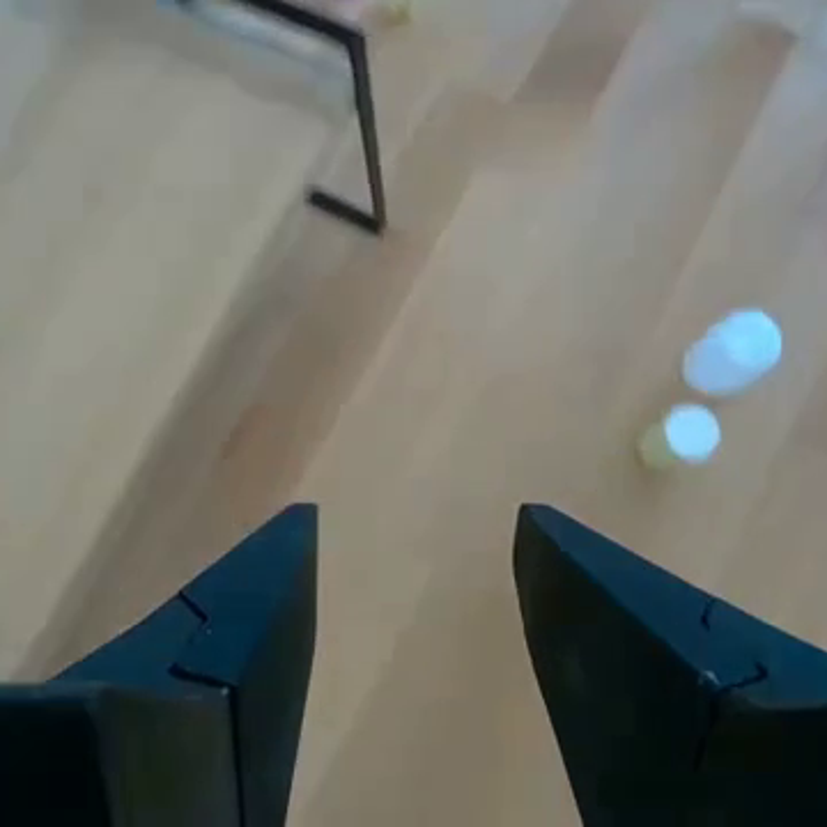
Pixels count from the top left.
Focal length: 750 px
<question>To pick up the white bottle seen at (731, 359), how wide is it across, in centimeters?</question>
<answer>3.5 cm.</answer>
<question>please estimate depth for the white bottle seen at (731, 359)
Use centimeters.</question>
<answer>38.1 cm.</answer>
